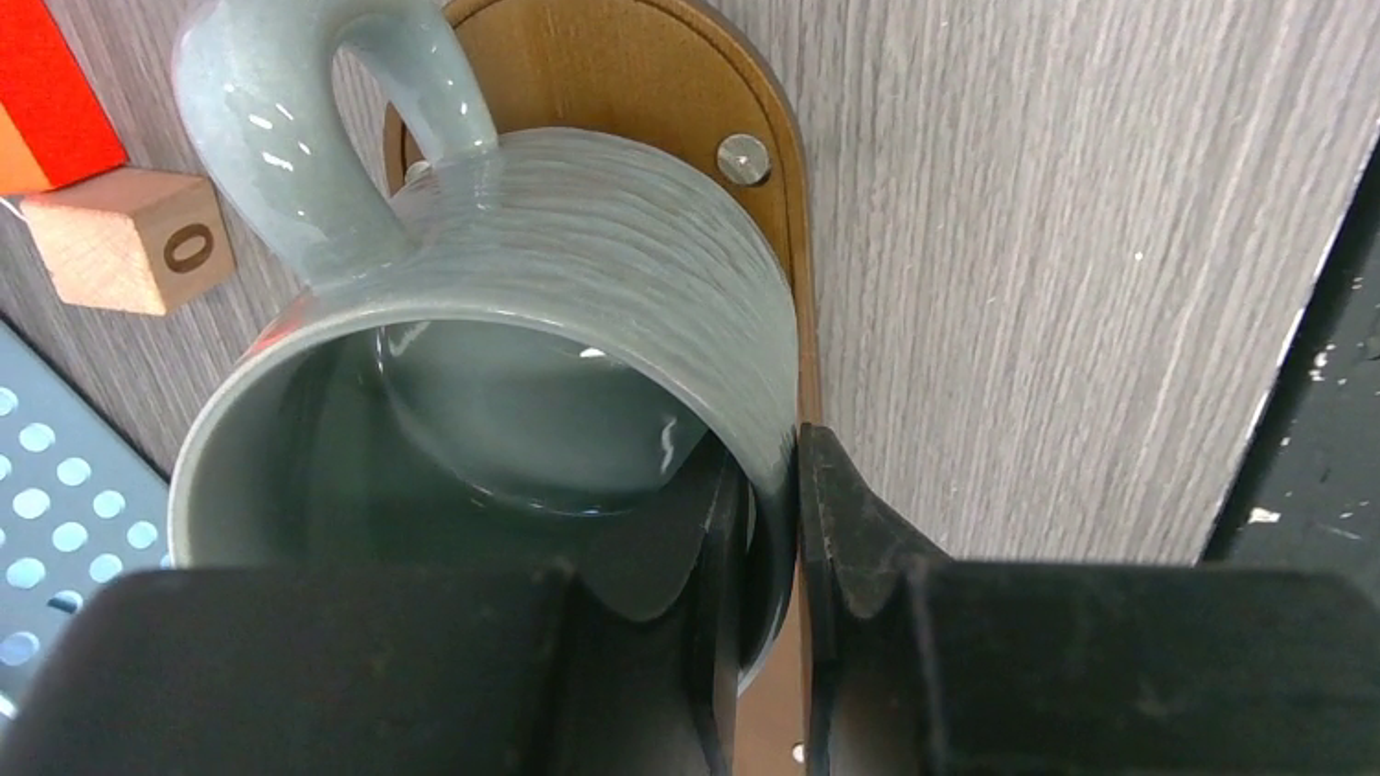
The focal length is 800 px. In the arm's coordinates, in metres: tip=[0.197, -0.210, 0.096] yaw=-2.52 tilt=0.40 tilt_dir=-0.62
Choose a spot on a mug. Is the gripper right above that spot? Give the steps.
Mug: at (554, 262)
Going straight down, the gripper lands at: (800, 289)
Offset right in the picture ≈ -0.026 m
Offset up in the picture ≈ 0.042 m
Picture right, in the arm's axes = (cos(yaw), sin(yaw)) = (cos(-2.52), sin(-2.52)) = (-0.813, -0.582)
Picture up, in the arm's axes = (-sin(yaw), cos(yaw)) = (0.582, -0.813)
Move = offset right × picture right + offset up × picture up = -0.026 × (-0.813, -0.582) + 0.042 × (0.582, -0.813) = (0.046, -0.019) m
Goal = tip + move = (0.197, -0.210) + (0.046, -0.019) = (0.243, -0.229) m
Length of the move = √(0.046² + (-0.019)²) = 0.050 m
Lined up (within 0.02 m)? 0.050 ≥ 0.02, so no
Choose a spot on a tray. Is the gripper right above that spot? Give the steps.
Tray: at (609, 43)
Going straight down, the gripper lands at: (800, 289)
Offset right in the picture ≈ -0.041 m
Offset up in the picture ≈ 0.061 m
Picture right, in the arm's axes = (cos(yaw), sin(yaw)) = (cos(-2.52), sin(-2.52)) = (-0.813, -0.582)
Picture up, in the arm's axes = (-sin(yaw), cos(yaw)) = (0.582, -0.813)
Move = offset right × picture right + offset up × picture up = -0.041 × (-0.813, -0.582) + 0.061 × (0.582, -0.813) = (0.069, -0.026) m
Goal = tip + move = (0.197, -0.210) + (0.069, -0.026) = (0.266, -0.236) m
Length of the move = √(0.069² + (-0.026)²) = 0.074 m
Lined up (within 0.02 m)? 0.074 ≥ 0.02, so no
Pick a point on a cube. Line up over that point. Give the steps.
Cube: at (129, 245)
Going straight down, the gripper lands at: (800, 289)
Offset right in the picture ≈ -0.173 m
Offset up in the picture ≈ 0.009 m
Picture right, in the arm's axes = (cos(yaw), sin(yaw)) = (cos(-2.52), sin(-2.52)) = (-0.813, -0.582)
Picture up, in the arm's axes = (-sin(yaw), cos(yaw)) = (0.582, -0.813)
Move = offset right × picture right + offset up × picture up = -0.173 × (-0.813, -0.582) + 0.009 × (0.582, -0.813) = (0.146, 0.093) m
Goal = tip + move = (0.197, -0.210) + (0.146, 0.093) = (0.343, -0.117) m
Length of the move = √(0.146² + 0.093²) = 0.173 m
Lined up already (within 0.02 m)? 0.173 ≥ 0.02, so no
